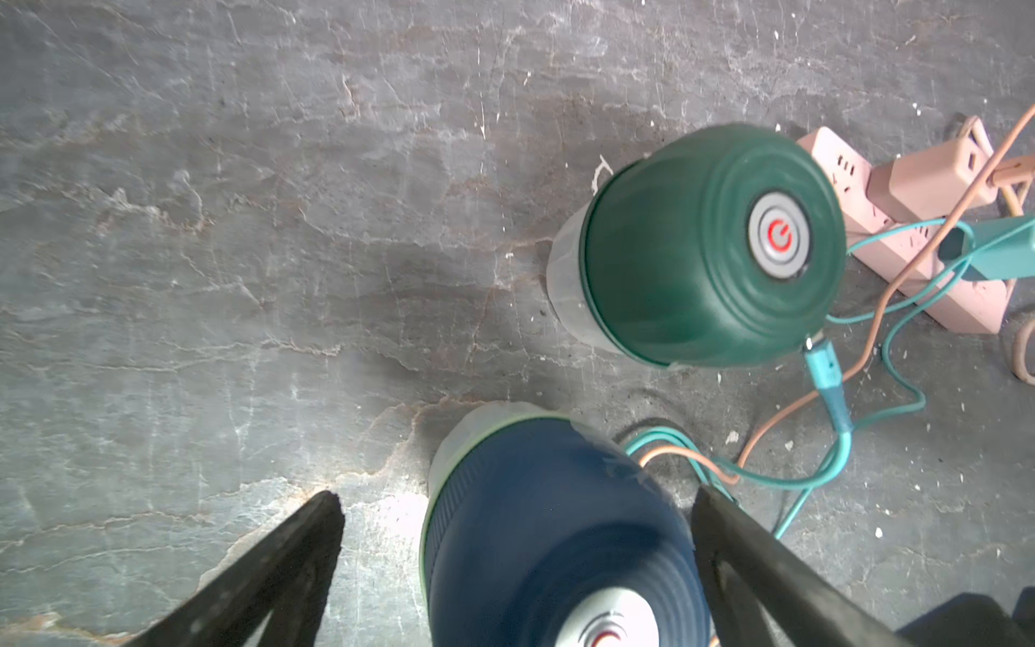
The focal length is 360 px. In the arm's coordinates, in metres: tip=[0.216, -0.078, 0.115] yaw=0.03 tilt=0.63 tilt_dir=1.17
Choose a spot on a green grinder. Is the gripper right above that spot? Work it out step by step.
Green grinder: pixel (695, 270)
Where the gripper would land: (516, 513)
Offset right in the picture ≈ 0.058 m
Offset up in the picture ≈ 0.063 m
Picture right, in the arm's axes = (cos(yaw), sin(yaw)) = (cos(0.03), sin(0.03)) = (1.000, 0.030)
Picture up, in the arm's axes = (-sin(yaw), cos(yaw)) = (-0.030, 1.000)
Move = offset right * picture right + offset up * picture up = 0.058 * (1.000, 0.030) + 0.063 * (-0.030, 1.000) = (0.056, 0.065) m
Target = tip + move = (0.216, -0.078) + (0.056, 0.065) = (0.272, -0.013) m
Length of the move = sqrt(0.056^2 + 0.065^2) = 0.086 m
Lined up (within 0.02 m)? 0.086 >= 0.02, so no
